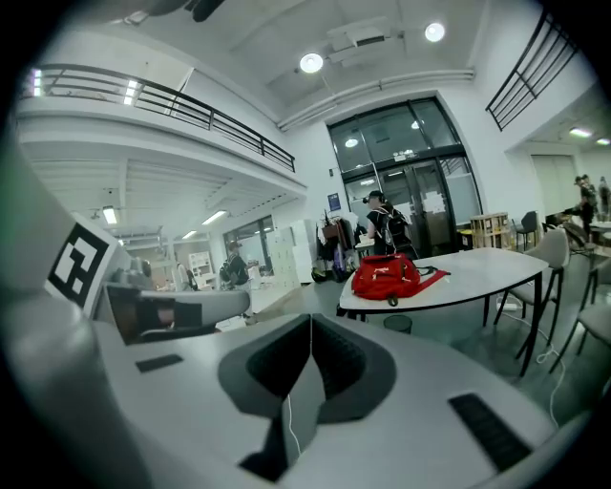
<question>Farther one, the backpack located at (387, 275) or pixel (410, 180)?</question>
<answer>The more distant is pixel (410, 180).</answer>
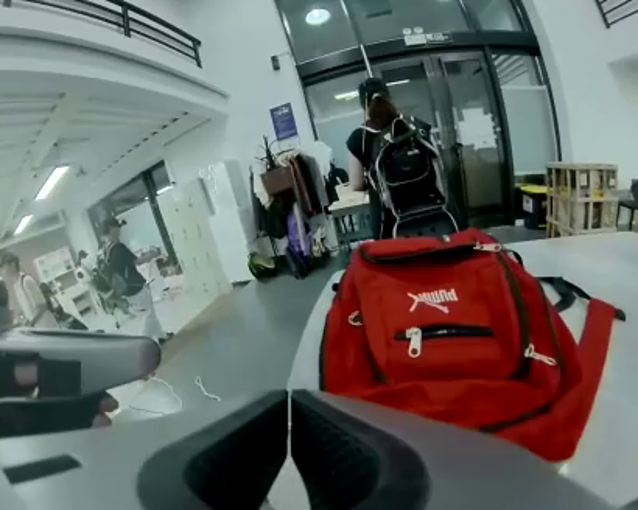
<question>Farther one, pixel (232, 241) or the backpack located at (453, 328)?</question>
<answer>The more distant is pixel (232, 241).</answer>
